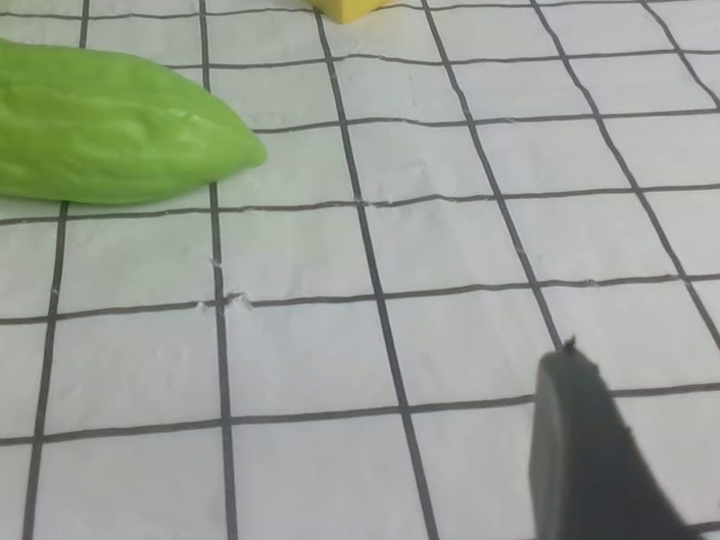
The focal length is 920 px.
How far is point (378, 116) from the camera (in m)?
0.342
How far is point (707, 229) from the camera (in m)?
0.305
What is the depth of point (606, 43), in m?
0.383
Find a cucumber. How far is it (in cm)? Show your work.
Pixel: (43, 119)
Edge pixels: (47, 199), (65, 47)
Span in the image = sqrt((65 - 47)**2 + (199 - 47)**2) = 153 px
Physical span ~ 4.8 cm
Depth = focal length * physical span / span in the image = 920 * 4.8 / 153 = 28.9 cm
